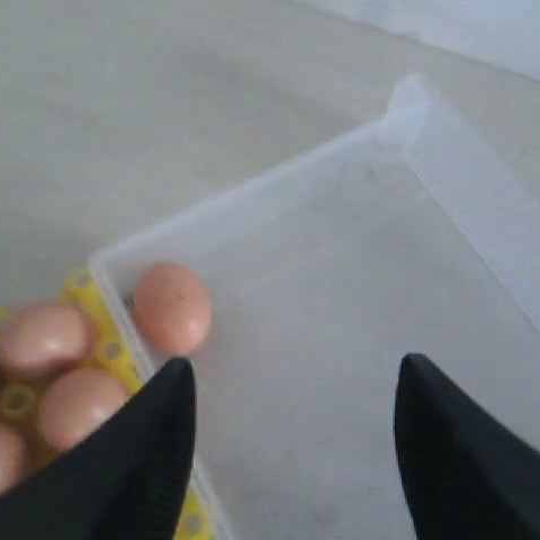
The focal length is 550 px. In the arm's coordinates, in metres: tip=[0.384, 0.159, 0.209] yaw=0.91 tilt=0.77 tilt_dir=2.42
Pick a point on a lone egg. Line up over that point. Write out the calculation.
Lone egg: pixel (173, 306)
Where the gripper would land: (264, 455)
Offset right in the picture ≈ -0.054 m
Offset up in the picture ≈ 0.073 m
Picture right, in the arm's axes = (cos(yaw), sin(yaw)) = (cos(0.91), sin(0.91)) = (0.614, 0.790)
Picture up, in the arm's axes = (-sin(yaw), cos(yaw)) = (-0.790, 0.614)
Move = offset right × picture right + offset up × picture up = -0.054 × (0.614, 0.790) + 0.073 × (-0.790, 0.614) = (-0.091, 0.002) m
Goal = tip + move = (0.384, 0.159) + (-0.091, 0.002) = (0.293, 0.161) m
Distance to move = √((-0.091)² + 0.002²) = 0.091 m
Lined up before moving (within 0.02 m)? 0.091 ≥ 0.02, so no
